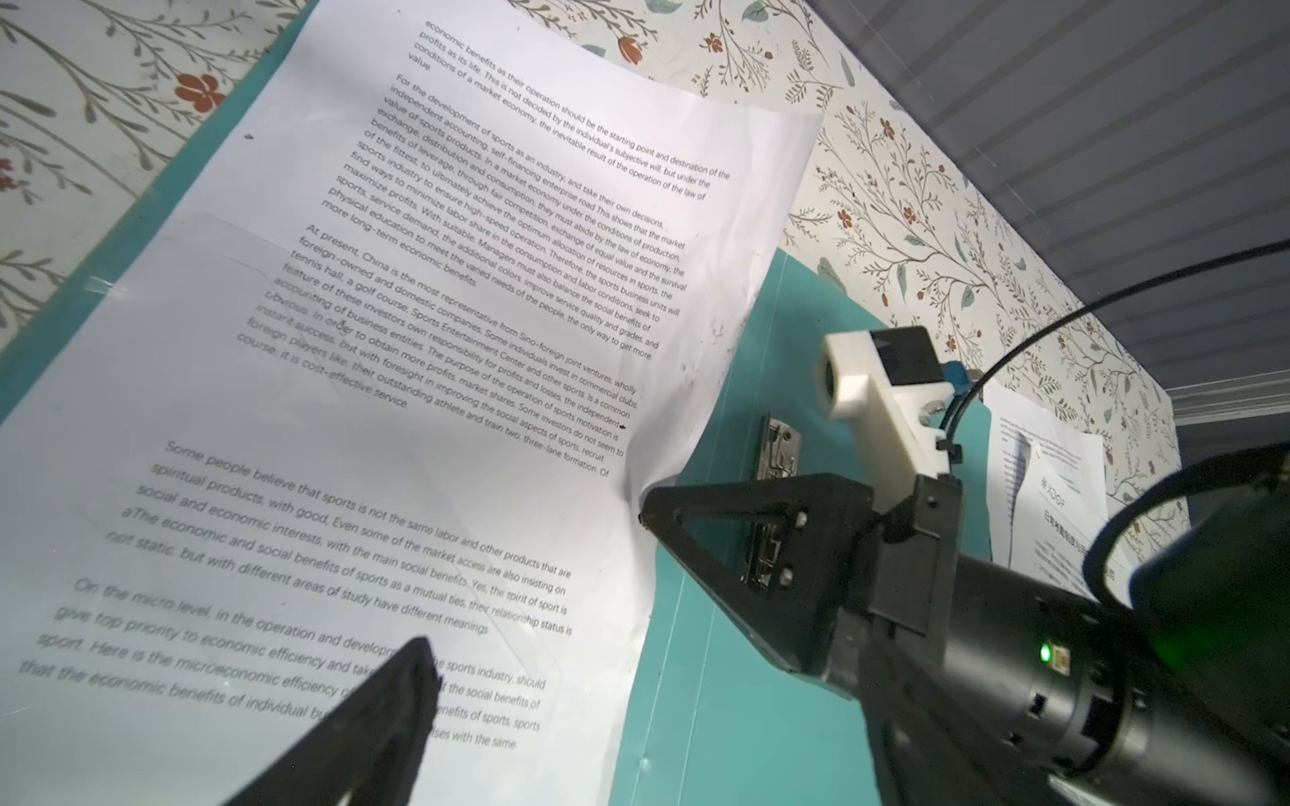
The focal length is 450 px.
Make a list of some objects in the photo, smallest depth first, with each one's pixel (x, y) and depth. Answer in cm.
white printed paper: [413, 352]; 17.7 cm
teal clipboard: [709, 722]; 20.4 cm
white printed paper: [1018, 422]; 40.0 cm

